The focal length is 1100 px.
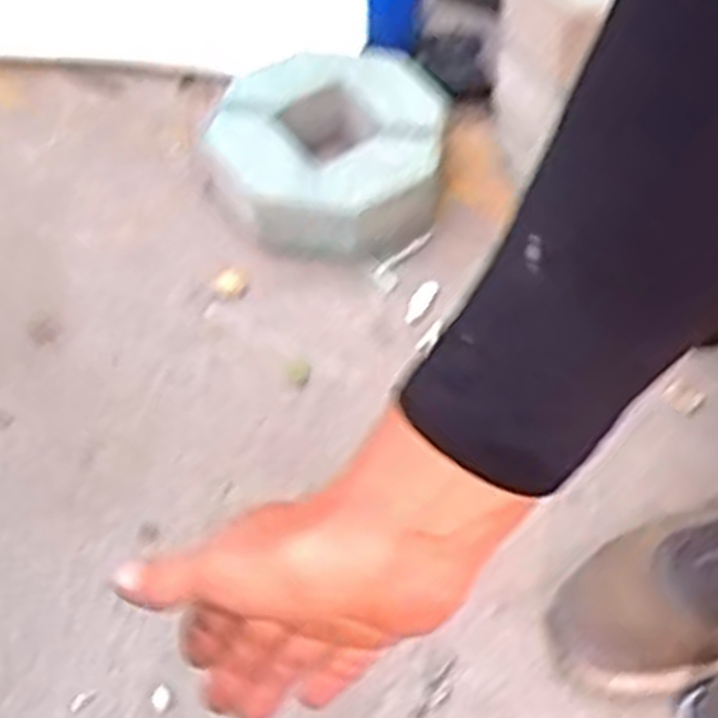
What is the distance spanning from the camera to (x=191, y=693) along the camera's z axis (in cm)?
73.0

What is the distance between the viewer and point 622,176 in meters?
0.319

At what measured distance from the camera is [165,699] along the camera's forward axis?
0.724m

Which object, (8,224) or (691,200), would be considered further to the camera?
(8,224)

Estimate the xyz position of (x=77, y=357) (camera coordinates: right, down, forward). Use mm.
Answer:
(-221, -2, 867)

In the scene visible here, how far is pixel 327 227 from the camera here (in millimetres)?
899

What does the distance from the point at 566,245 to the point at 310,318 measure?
56.8 centimetres

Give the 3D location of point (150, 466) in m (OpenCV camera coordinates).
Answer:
(-0.156, 0.079, 0.823)

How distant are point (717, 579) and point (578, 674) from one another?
11.1cm

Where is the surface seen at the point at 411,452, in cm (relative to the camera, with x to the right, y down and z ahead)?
(1.8, 3.1, 37.1)

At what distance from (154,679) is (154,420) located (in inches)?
7.91

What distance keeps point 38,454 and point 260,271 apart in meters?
0.230

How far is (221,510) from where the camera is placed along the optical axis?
0.807 m

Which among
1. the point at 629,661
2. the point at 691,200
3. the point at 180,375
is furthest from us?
the point at 180,375

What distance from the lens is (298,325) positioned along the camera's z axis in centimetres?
89.1

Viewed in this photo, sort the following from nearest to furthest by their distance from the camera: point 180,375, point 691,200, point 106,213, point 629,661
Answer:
1. point 691,200
2. point 629,661
3. point 180,375
4. point 106,213

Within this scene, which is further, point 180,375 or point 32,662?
point 180,375

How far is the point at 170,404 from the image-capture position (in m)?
0.853

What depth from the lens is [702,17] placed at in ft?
0.971

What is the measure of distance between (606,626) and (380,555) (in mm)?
395

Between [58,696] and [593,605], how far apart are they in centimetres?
35.6

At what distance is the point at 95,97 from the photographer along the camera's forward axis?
1.031m

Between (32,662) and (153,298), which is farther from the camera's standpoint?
(153,298)
